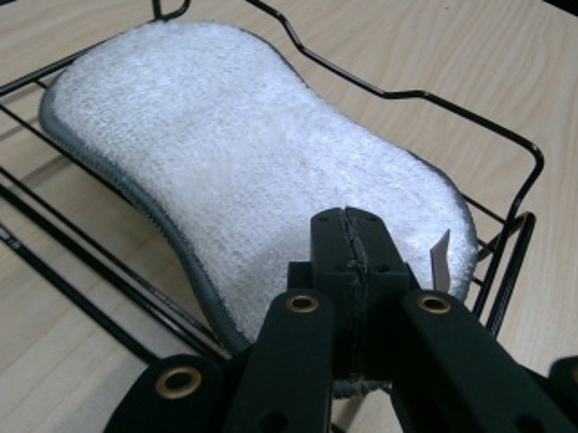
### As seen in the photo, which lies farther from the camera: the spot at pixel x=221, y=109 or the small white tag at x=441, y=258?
the spot at pixel x=221, y=109

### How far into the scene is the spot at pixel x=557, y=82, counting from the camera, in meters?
0.29 m

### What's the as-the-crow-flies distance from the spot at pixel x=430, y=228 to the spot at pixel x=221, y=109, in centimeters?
9 cm

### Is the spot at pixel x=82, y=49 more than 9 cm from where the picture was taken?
yep

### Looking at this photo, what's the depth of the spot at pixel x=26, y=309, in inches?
6 in

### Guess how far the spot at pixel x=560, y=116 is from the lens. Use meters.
0.27 m

